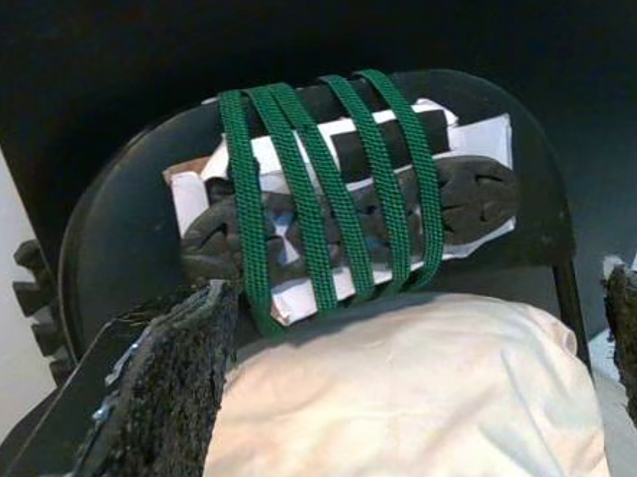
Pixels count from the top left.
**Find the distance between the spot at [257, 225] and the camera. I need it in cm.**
37.5 centimetres from the camera.

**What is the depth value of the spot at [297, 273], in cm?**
Close to 39.4 centimetres.

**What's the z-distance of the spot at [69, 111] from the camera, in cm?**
Roughly 39.3 centimetres from the viewpoint.

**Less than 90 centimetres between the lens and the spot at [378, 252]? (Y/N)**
Y

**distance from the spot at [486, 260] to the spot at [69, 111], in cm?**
Looks like 33.2 centimetres.

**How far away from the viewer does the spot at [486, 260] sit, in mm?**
485 millimetres or so.

